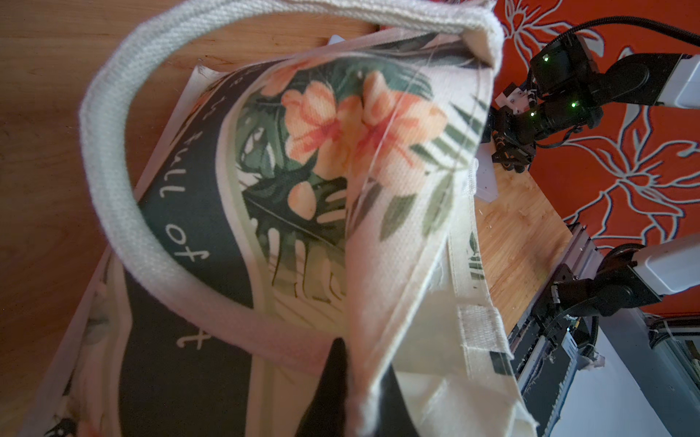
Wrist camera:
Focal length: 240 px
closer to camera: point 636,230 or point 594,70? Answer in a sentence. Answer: Pretty sure it's point 594,70.
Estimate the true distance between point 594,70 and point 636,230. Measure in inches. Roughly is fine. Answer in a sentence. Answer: That's roughly 18 in.
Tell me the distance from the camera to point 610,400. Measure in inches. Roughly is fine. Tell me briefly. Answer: 18 in.
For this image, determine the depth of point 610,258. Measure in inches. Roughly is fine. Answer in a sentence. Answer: It's 18 in away.
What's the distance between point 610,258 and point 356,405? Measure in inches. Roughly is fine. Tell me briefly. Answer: 24 in or so.
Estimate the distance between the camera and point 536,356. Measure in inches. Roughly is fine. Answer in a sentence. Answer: Its depth is about 17 in.
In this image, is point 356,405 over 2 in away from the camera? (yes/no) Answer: yes
